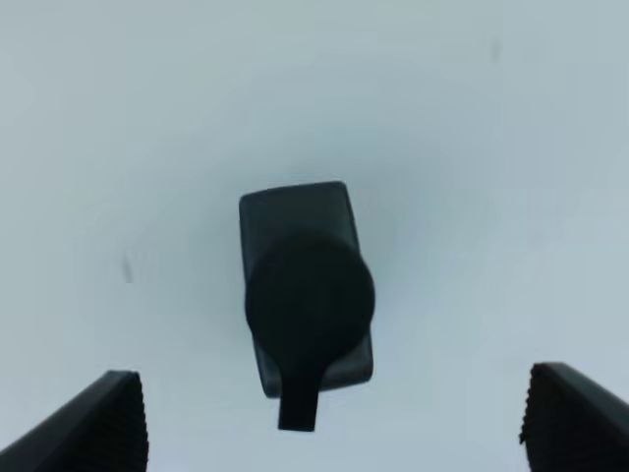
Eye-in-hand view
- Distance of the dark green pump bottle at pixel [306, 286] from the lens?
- Close to 0.142 m.
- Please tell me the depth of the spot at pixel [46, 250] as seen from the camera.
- Depth: 0.270 m.
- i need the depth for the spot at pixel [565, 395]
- 0.103 m from the camera.
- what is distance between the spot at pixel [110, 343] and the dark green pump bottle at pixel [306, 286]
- I'd say 0.161 m.
